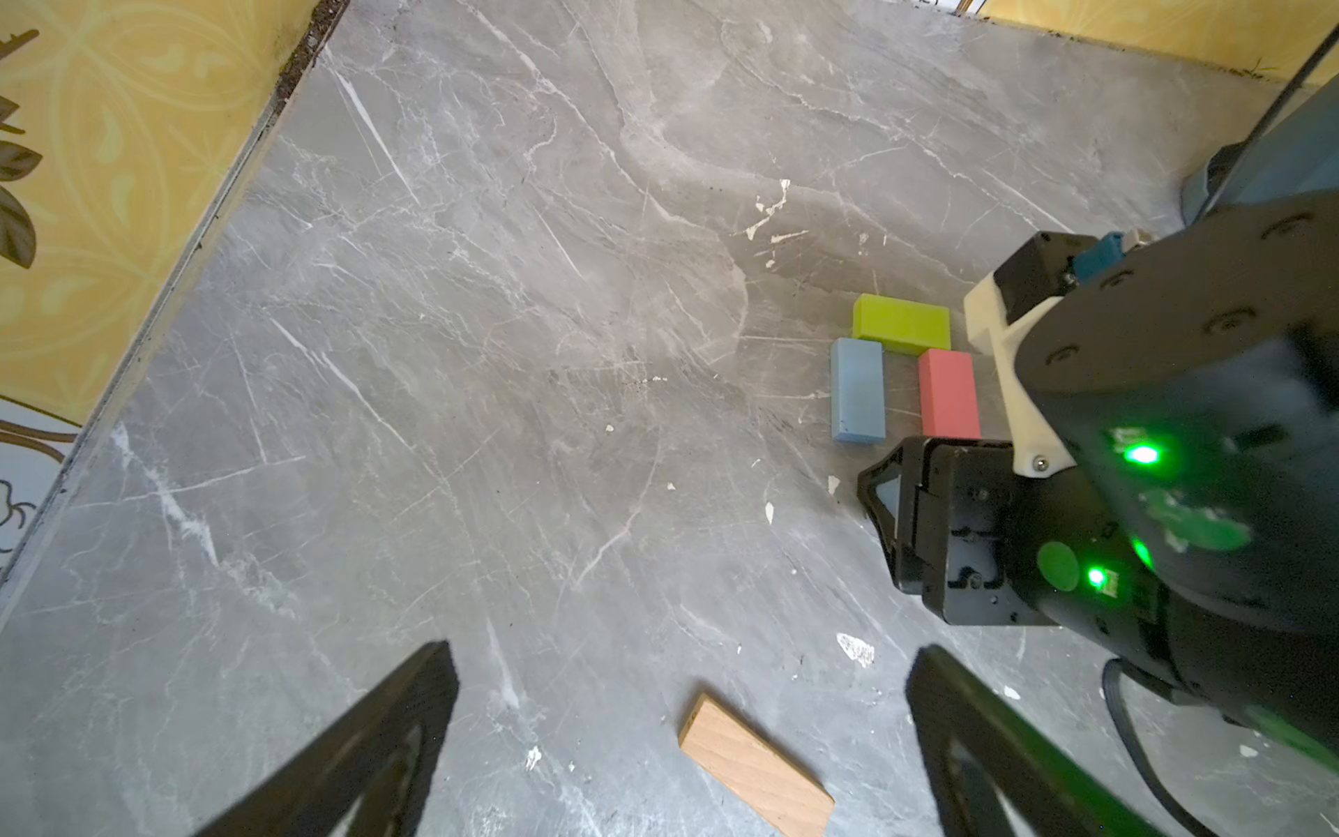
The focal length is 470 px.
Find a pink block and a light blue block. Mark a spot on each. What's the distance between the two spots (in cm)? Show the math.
Pink block: at (950, 416), depth ≈ 28.7 cm
Light blue block: at (858, 356), depth ≈ 29.6 cm
Gap in the image plane ≈ 6.4 cm
Depth gap = 29.6 − 28.7 = 0.9 cm
Straight-line distance = √(gap in the image plane² + depth gap²) = √(6.4² + 0.9²) = 6.5 cm
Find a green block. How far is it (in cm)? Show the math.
Pixel: (909, 326)
Edge pixels: (853, 318), (949, 334)
Size in the image = √((949 − 853)² + (334 − 318)²) = 97 px
True size ≈ 6.4 cm
Distance = focal length × true size ÷ size in the image = 470 × 6.4 ÷ 97 = 31.0 cm
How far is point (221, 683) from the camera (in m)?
0.232
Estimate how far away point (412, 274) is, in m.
0.310
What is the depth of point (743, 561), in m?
0.268
